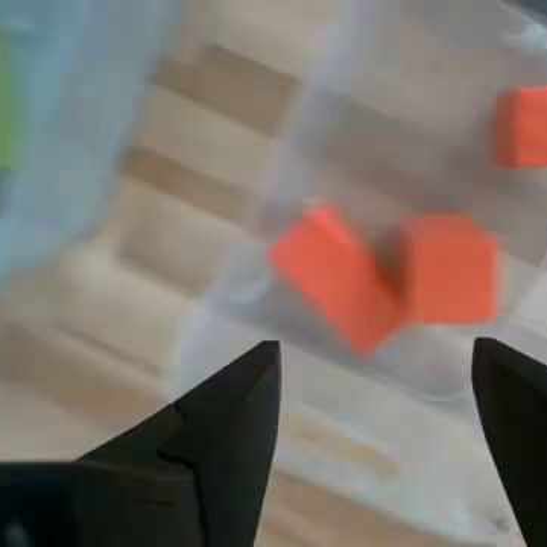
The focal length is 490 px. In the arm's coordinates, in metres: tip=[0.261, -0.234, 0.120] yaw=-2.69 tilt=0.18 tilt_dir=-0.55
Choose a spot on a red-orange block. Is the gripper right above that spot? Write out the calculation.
Red-orange block: at (453, 259)
Spot straight below the gripper: (384, 270)
Error right in the picture ≈ 0.023 m
Error up in the picture ≈ 0.011 m
Picture right, in the arm's axes = (cos(yaw), sin(yaw)) = (cos(-2.69), sin(-2.69)) = (-0.900, -0.436)
Picture up, in the arm's axes = (-sin(yaw), cos(yaw)) = (0.436, -0.900)
Move = error right × picture right + error up × picture up = 0.023 × (-0.900, -0.436) + 0.011 × (0.436, -0.900) = (-0.016, -0.020) m
Target = tip + move = (0.261, -0.234) + (-0.016, -0.020) = (0.245, -0.254) m
Distance to move = √((-0.016)² + (-0.020)²) = 0.026 m
Lined up (within 0.02 m)? 0.026 ≥ 0.02, so no
